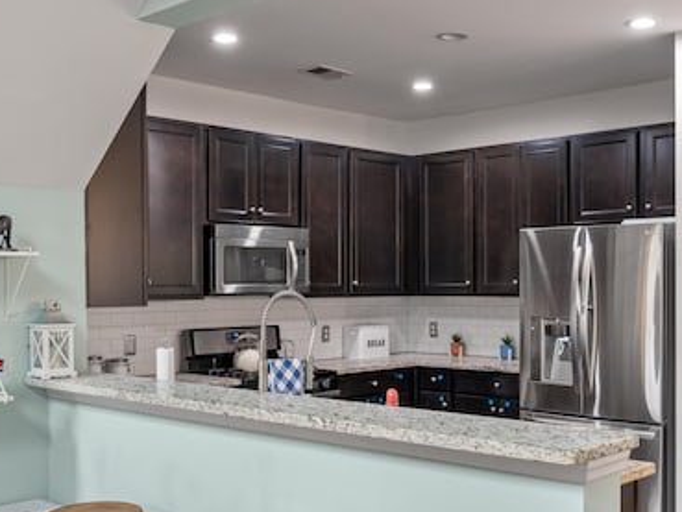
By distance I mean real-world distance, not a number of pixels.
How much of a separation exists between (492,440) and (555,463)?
166 millimetres

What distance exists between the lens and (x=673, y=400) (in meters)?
4.60

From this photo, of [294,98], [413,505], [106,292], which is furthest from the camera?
[294,98]

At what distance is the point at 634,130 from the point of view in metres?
5.38

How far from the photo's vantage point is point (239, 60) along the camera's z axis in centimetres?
501

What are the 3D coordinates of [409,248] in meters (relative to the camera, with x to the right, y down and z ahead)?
(0.50, -0.05, 6.61)

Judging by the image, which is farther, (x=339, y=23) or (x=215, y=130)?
(x=215, y=130)

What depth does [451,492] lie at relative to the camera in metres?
2.20

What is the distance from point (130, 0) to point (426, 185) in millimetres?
3715

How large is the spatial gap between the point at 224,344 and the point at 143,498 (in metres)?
2.64

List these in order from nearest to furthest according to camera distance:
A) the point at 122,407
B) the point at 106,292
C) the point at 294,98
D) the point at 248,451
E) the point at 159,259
1. the point at 248,451
2. the point at 122,407
3. the point at 106,292
4. the point at 159,259
5. the point at 294,98

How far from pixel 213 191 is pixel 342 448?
3.14m

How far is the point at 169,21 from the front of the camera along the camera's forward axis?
10.5 ft

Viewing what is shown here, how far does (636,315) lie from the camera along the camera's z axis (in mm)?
4633

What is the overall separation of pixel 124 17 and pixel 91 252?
1.06 m

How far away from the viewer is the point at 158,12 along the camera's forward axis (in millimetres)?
3140

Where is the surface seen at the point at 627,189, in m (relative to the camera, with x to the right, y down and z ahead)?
(1.74, -0.40, 5.41)

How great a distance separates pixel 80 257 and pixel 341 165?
278 centimetres

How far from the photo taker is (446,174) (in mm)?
6484

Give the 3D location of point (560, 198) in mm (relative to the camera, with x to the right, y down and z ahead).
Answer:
(1420, -369, 5769)

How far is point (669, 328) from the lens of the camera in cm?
457

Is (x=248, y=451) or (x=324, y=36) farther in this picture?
(x=324, y=36)

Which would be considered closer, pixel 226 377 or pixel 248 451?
pixel 248 451
